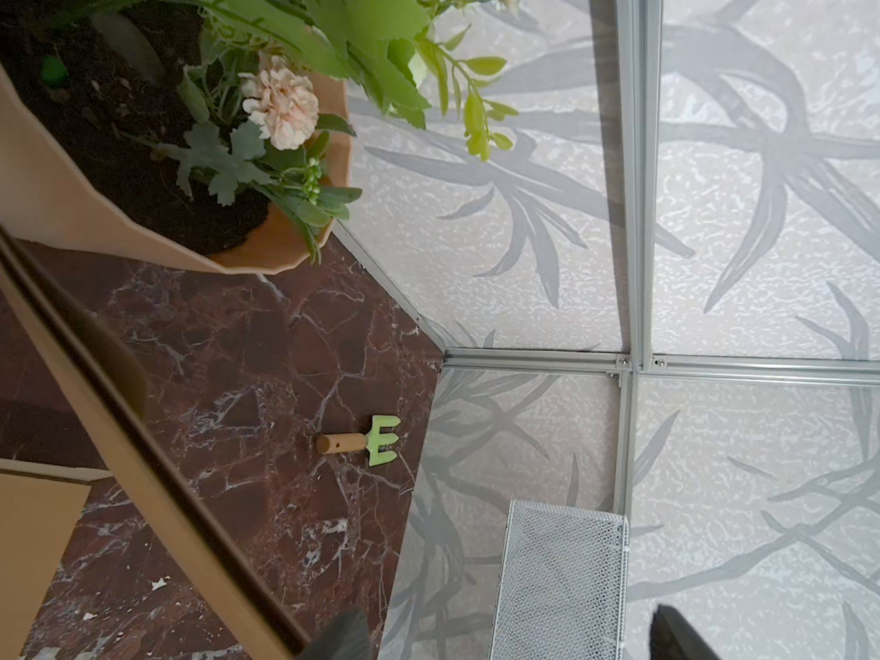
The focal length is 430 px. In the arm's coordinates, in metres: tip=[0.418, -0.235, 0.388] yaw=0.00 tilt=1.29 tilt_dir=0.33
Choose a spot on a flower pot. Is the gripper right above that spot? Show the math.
Flower pot: pixel (50, 204)
Spot straight below the gripper: left of the picture
Gap right in the picture ≈ 0.052 m
Gap up in the picture ≈ 0.111 m
Picture right, in the arm's axes = (cos(yaw), sin(yaw)) = (cos(0.00), sin(0.00)) = (1.000, 0.000)
Picture up, in the arm's axes = (-sin(yaw), cos(yaw)) = (0.000, 1.000)
Move = gap right * picture right + gap up * picture up = 0.052 * (1.000, 0.000) + 0.111 * (0.000, 1.000) = (0.052, 0.111) m
New position = tip + move = (0.418, -0.235) + (0.052, 0.111) = (0.470, -0.124) m
Distance to move = sqrt(0.052^2 + 0.111^2) = 0.123 m
Lined up (within 0.02 m)? 0.123 >= 0.02, so no
